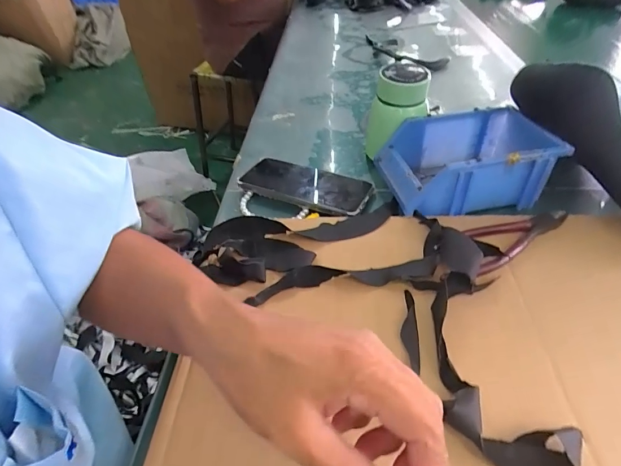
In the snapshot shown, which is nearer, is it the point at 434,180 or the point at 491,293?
the point at 491,293

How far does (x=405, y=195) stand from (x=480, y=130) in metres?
0.172

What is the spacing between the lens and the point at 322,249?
14.96 inches

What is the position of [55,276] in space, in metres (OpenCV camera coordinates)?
(-0.153, 0.026, 0.220)

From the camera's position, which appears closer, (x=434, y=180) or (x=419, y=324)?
(x=419, y=324)

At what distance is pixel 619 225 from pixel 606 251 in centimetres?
5.1

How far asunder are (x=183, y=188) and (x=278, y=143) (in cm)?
115.5

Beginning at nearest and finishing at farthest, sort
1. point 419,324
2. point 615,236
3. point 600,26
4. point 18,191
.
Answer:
point 18,191
point 419,324
point 615,236
point 600,26

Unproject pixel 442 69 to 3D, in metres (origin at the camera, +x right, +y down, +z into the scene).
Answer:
(0.296, -0.365, 0.821)

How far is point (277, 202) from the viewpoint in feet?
1.530

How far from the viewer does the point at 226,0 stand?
1.151 m

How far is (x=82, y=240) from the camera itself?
23.4 centimetres

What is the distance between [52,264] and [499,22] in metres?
2.131

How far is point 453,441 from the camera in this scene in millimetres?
238

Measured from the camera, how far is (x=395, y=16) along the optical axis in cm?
126.2

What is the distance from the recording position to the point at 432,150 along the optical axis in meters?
0.497

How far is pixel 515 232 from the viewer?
389 millimetres

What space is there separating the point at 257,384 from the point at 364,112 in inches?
23.21

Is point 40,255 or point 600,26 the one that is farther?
point 600,26

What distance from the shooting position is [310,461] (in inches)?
6.05

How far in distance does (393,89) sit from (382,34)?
0.720 meters

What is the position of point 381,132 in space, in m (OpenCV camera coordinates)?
(0.115, -0.162, 0.592)

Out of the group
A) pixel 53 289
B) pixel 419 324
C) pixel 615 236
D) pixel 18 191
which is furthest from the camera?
pixel 615 236
